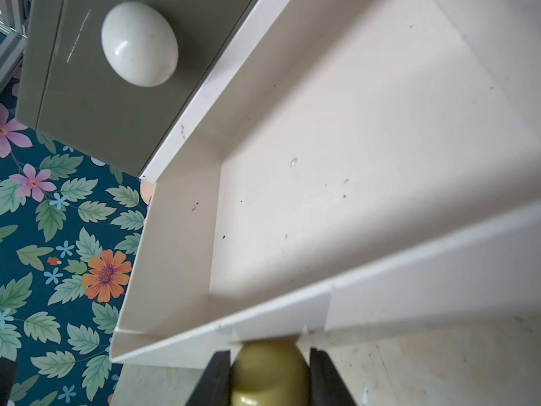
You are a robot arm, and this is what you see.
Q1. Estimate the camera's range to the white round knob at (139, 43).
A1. Approx. 10.5 cm.

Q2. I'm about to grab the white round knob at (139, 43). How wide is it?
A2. Approx. 2.8 cm.

